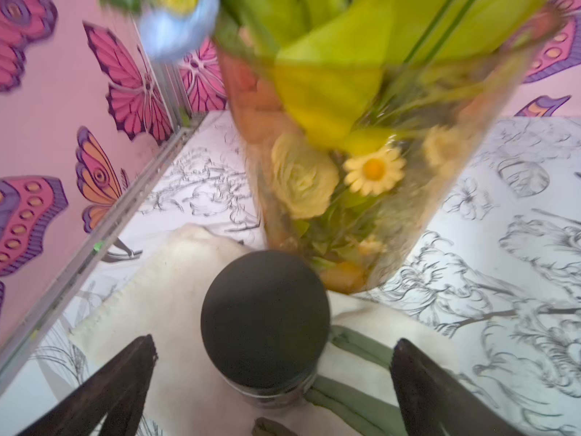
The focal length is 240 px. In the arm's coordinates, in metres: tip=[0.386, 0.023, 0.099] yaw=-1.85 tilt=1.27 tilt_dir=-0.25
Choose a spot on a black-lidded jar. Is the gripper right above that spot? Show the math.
Black-lidded jar: pixel (265, 321)
Where the gripper would land: (278, 372)
Error right in the image ≈ -0.006 m
Error up in the image ≈ 0.022 m
Image right, in the arm's axes = (cos(yaw), sin(yaw)) = (cos(-1.85), sin(-1.85)) = (-0.276, -0.961)
Image up, in the arm's axes = (-sin(yaw), cos(yaw)) = (0.961, -0.276)
Move = error right × image right + error up × image up = -0.006 × (-0.276, -0.961) + 0.022 × (0.961, -0.276) = (0.023, 0.000) m
Goal = tip + move = (0.386, 0.023) + (0.023, 0.000) = (0.409, 0.023) m
Distance to move = √(0.023² + 0.000²) = 0.023 m
Lined up (within 0.02 m)? 0.023 ≥ 0.02, so no
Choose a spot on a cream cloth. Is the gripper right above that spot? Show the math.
Cream cloth: pixel (162, 302)
Where the gripper would land: (278, 372)
Error right in the image ≈ -0.101 m
Error up in the image ≈ 0.067 m
Image right, in the arm's axes = (cos(yaw), sin(yaw)) = (cos(-1.85), sin(-1.85)) = (-0.276, -0.961)
Image up, in the arm's axes = (-sin(yaw), cos(yaw)) = (0.961, -0.276)
Move = error right × image right + error up × image up = -0.101 × (-0.276, -0.961) + 0.067 × (0.961, -0.276) = (0.092, 0.079) m
Goal = tip + move = (0.386, 0.023) + (0.092, 0.079) = (0.478, 0.102) m
Distance to move = √(0.092² + 0.079²) = 0.121 m
Lined up (within 0.02 m)? 0.121 ≥ 0.02, so no
